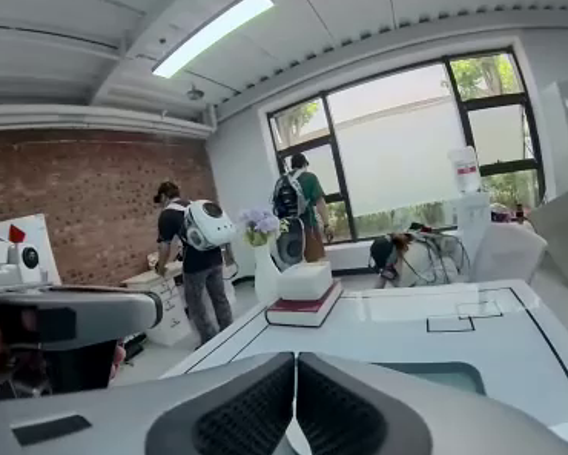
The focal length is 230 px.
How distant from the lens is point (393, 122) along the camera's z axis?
2.804m

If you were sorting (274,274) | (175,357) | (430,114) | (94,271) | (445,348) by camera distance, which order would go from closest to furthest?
(445,348), (274,274), (175,357), (94,271), (430,114)

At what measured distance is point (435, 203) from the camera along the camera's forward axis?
8.938ft

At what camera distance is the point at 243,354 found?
496 millimetres

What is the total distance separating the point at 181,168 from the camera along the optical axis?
3.539 meters

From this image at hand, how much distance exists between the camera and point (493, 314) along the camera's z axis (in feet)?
1.187

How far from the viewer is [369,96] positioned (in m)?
2.899

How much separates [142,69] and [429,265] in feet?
11.351

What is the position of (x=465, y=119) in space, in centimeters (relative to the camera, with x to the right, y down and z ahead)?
(224.4, -141.3, 231.0)

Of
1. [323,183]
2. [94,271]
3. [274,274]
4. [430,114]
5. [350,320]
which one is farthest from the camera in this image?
[323,183]

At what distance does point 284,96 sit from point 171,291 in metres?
2.987

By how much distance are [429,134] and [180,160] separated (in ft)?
11.899

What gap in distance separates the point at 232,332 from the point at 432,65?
361.8 centimetres

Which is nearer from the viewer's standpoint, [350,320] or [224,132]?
[350,320]

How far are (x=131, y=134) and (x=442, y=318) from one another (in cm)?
377.8

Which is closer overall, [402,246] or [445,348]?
[445,348]

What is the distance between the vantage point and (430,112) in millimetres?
2545

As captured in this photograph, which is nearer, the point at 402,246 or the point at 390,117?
the point at 402,246

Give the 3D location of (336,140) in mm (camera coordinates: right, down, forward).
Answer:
(747, -1259, 3206)

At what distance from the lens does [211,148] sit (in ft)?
13.023

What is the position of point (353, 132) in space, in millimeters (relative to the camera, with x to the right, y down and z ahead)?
(964, -1344, 3085)

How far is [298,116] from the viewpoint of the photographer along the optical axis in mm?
3420

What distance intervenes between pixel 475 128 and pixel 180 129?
405.8 centimetres
